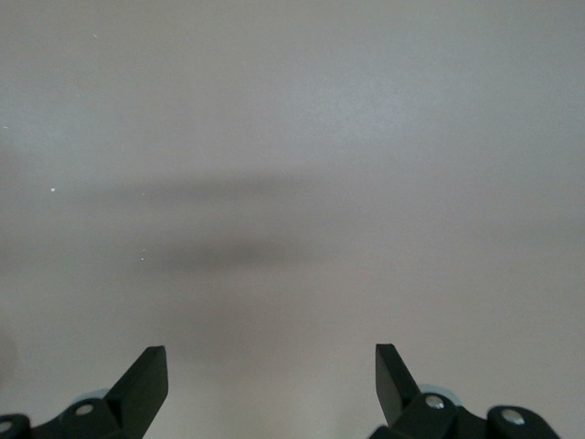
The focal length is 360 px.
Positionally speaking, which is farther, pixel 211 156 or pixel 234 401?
pixel 234 401

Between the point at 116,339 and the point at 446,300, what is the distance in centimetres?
51.8

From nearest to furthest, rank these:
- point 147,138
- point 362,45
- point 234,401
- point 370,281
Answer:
point 362,45, point 147,138, point 370,281, point 234,401

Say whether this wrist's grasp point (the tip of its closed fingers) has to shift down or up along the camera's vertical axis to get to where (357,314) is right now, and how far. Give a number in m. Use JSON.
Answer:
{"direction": "down", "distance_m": 0.083}

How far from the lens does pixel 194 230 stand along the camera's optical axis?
1.695 feet

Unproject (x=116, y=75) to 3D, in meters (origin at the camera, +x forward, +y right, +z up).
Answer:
(0.472, -0.240, 0.196)

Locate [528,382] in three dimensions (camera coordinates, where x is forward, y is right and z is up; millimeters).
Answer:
(560, 374, -259)

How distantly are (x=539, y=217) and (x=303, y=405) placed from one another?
463 mm

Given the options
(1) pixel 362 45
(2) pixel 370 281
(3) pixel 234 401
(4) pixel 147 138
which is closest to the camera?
(1) pixel 362 45

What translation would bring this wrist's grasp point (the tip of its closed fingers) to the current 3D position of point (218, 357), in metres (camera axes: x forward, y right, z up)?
(0.398, -0.112, -0.157)

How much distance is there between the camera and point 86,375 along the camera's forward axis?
0.575 m

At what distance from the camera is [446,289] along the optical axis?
52.8cm

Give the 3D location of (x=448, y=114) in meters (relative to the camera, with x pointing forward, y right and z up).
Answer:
(0.474, 0.207, 0.143)

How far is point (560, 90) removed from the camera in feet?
1.519

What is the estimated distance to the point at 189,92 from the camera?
0.475 metres

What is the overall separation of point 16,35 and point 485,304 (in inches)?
29.76

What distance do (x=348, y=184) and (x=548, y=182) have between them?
0.918ft

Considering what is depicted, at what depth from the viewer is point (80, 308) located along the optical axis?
1.799 feet

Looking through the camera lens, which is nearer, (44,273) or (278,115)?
(278,115)

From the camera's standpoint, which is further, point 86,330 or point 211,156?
point 86,330

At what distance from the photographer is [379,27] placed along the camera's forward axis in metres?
0.452

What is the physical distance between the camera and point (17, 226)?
520 mm

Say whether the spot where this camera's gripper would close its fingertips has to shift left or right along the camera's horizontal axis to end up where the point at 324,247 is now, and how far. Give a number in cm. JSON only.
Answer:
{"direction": "right", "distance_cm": 5.3}

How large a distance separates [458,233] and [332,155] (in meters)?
0.216

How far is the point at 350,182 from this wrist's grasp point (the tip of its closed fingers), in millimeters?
363

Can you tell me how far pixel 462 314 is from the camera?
0.537 metres

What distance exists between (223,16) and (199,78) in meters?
0.083
